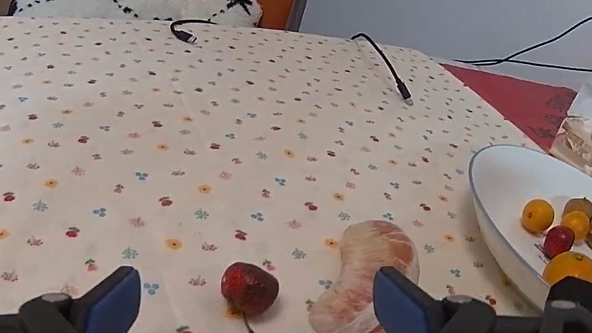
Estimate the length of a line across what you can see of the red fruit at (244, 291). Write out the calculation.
Physical size ≈ 2.5 cm
Endpoints: (222, 276), (268, 308)
Size in the image = √((268 - 222)² + (308 - 276)²) = 56 px
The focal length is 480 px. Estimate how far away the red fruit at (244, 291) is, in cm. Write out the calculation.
Distance = focal length · physical size / size in the image = 480 · 2.5 / 56 = 21.4 cm
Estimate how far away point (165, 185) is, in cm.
27.7
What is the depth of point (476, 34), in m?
1.120
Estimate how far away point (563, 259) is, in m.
0.241
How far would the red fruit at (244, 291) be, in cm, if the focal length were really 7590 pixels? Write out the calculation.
Distance = focal length · physical size / size in the image = 7590 · 2.5 / 56 = 338.8 cm
